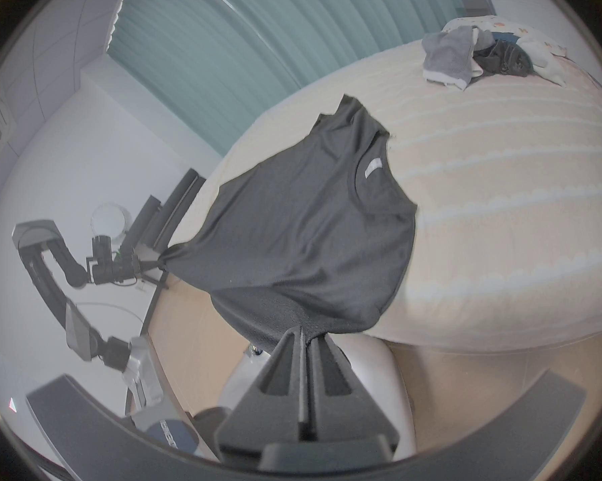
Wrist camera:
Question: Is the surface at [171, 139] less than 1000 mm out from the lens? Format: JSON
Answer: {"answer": false}

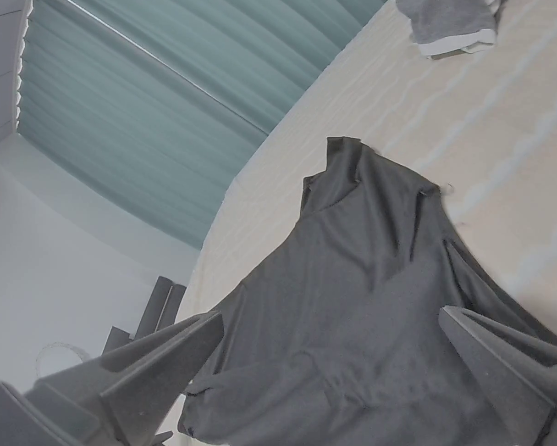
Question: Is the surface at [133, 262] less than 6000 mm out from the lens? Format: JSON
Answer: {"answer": true}

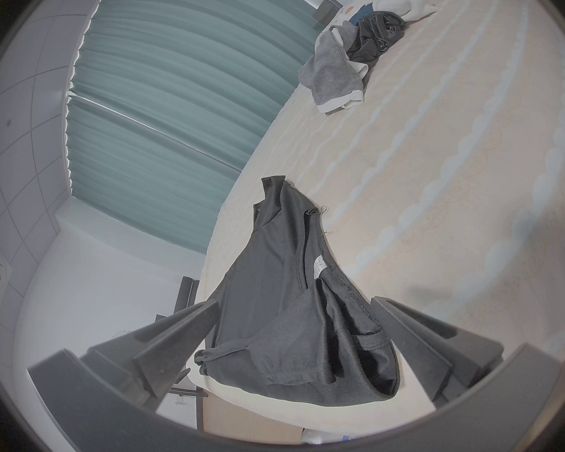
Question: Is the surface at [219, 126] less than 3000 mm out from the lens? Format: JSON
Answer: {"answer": true}

